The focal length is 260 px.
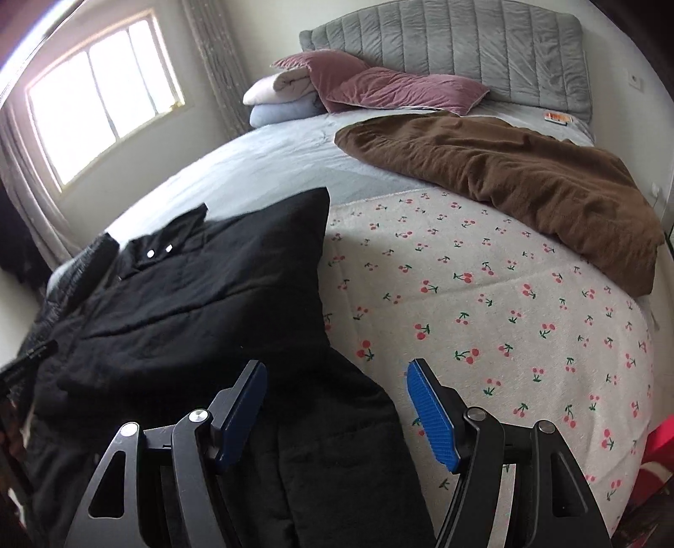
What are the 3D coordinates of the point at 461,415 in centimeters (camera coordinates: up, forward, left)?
(-4.0, 7.2, -4.1)

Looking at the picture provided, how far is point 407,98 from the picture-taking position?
2.598ft

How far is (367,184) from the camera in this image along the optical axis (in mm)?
373

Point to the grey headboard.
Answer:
[464,47]

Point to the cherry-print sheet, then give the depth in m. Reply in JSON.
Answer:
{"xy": [506, 295], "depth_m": 0.191}

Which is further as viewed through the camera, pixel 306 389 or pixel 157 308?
pixel 157 308

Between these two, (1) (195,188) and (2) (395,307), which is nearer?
(2) (395,307)

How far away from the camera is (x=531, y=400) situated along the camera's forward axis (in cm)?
13.0

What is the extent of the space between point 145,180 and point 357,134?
6.572 feet

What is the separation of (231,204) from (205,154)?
1.904m

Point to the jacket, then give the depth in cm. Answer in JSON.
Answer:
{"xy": [211, 287], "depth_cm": 19.9}

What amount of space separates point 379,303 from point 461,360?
0.083m

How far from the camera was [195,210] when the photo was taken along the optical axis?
1.365ft

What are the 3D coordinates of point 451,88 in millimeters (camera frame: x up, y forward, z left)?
(794, 690, -438)

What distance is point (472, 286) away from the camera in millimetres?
206

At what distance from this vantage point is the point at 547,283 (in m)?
0.186

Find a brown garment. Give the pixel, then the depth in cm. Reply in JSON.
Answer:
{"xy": [527, 181], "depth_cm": 22.1}

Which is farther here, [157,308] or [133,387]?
[157,308]

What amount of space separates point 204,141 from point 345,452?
7.878 ft

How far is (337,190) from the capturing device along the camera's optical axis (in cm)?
38.1

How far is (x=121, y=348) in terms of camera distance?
181mm
